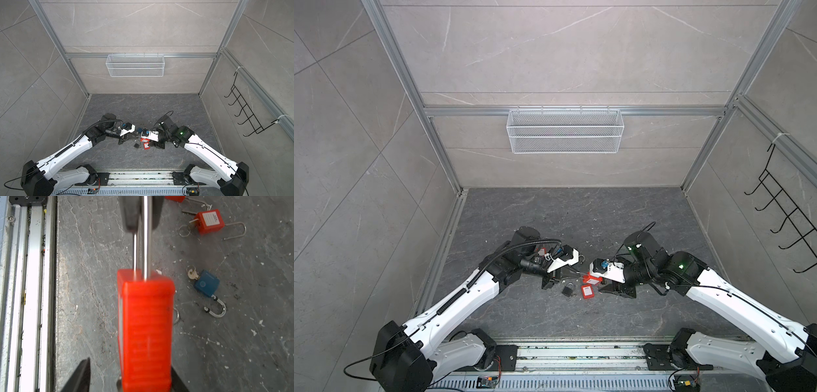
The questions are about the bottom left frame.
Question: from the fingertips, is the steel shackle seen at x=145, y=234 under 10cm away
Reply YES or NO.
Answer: YES

